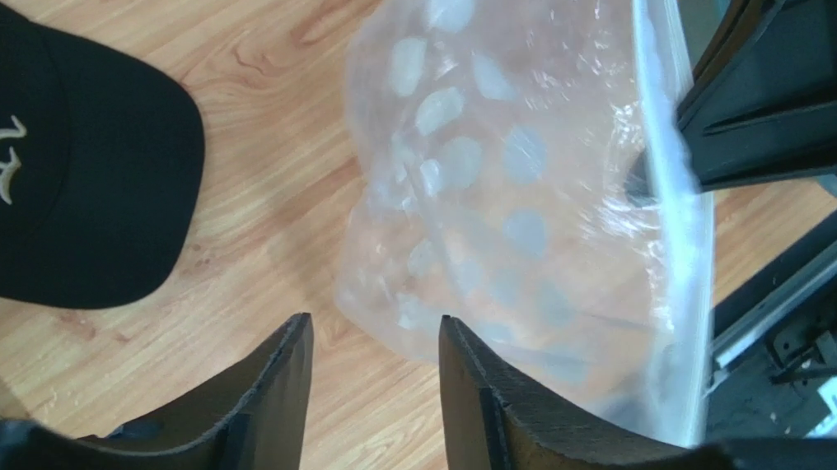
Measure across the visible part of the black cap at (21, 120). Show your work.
Physical span: about 17.1 cm
Endpoints: (17, 299), (24, 18)
Span in the image = sqrt((24 - 17)^2 + (299 - 18)^2) = 281 px
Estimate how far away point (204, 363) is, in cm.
37.1
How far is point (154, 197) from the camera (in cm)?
32.8
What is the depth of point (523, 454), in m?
0.066
